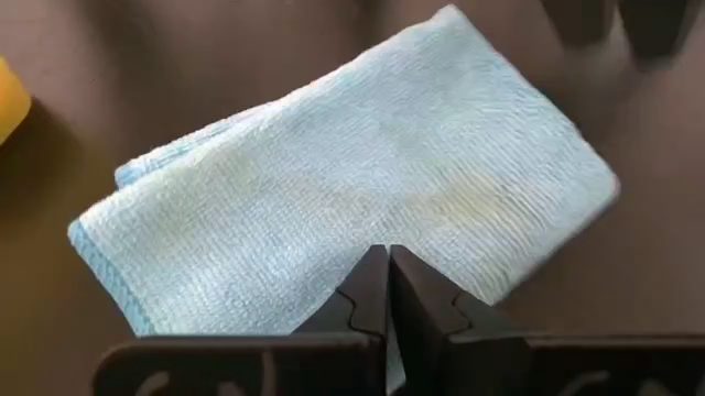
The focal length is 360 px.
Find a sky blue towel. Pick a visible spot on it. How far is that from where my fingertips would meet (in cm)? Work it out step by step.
Where the fingertips would meet: pixel (388, 263), depth: about 11.0 cm
Sky blue towel: pixel (342, 220), depth: about 11.8 cm
Forward = object depth - fingertip depth = 11.8 - 11.0 = 0.8 cm
Right of the fingertips: about -1.5 cm
Down from the fingertips: about -1.3 cm
Straight-line distance = sqrt(forward^2 + right^2 + down^2) = sqrt(0.8^2 + (-1.5)^2 + (-1.3)^2) = 2.1 cm
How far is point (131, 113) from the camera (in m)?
0.163
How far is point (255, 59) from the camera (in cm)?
17.9
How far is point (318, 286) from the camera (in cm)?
10.9
